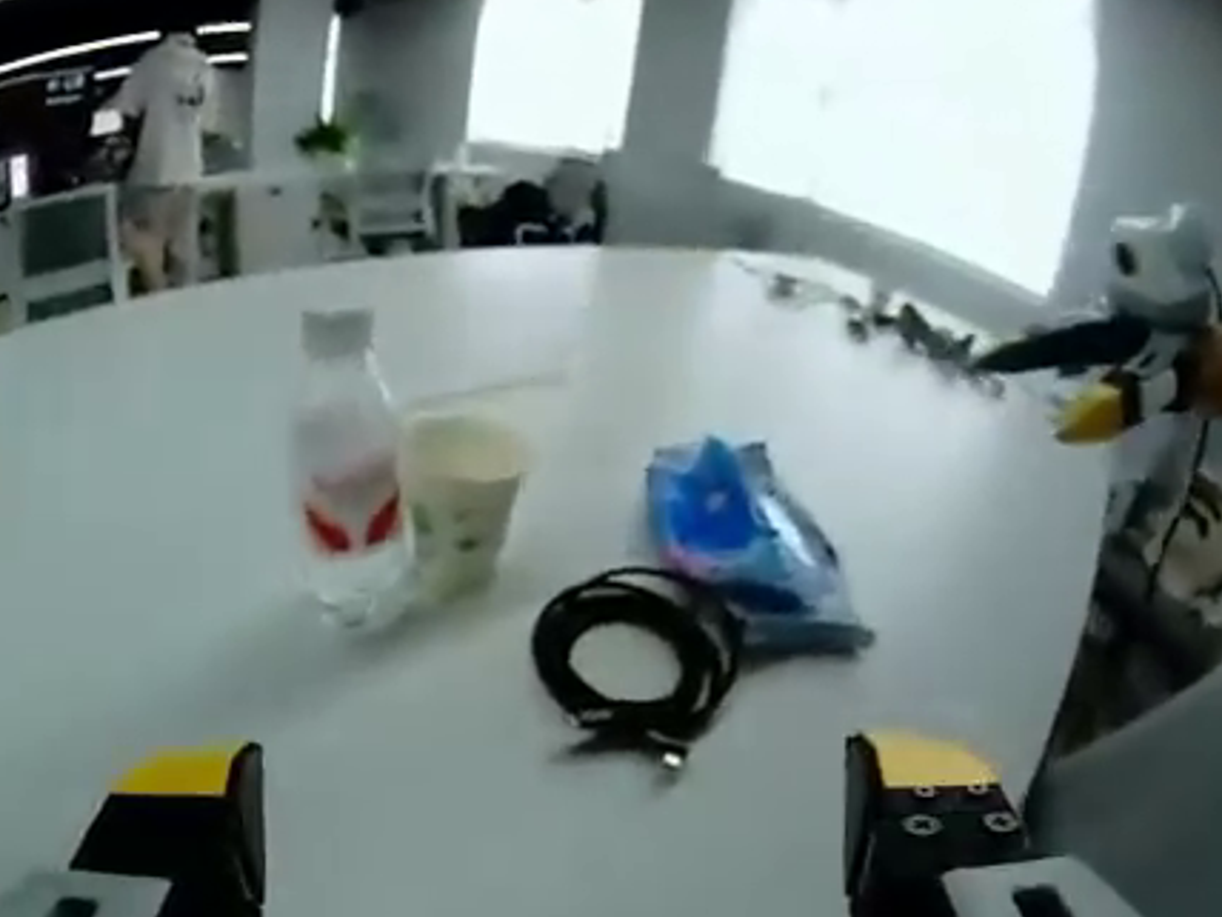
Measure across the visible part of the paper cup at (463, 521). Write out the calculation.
Physical size ≈ 10.4 cm
Opposite edges: (463, 415), (463, 589)
Size in the image = 589 - 415 = 174 px
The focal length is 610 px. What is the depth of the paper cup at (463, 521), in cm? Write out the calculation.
Depth = focal length * physical size / size in the image = 610 * 10.4 / 174 = 36.5 cm
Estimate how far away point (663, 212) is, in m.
1.543
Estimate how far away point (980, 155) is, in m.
1.546
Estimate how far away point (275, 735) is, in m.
0.259
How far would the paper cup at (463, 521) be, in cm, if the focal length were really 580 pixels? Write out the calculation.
Depth = focal length * physical size / size in the image = 580 * 10.4 / 174 = 34.7 cm
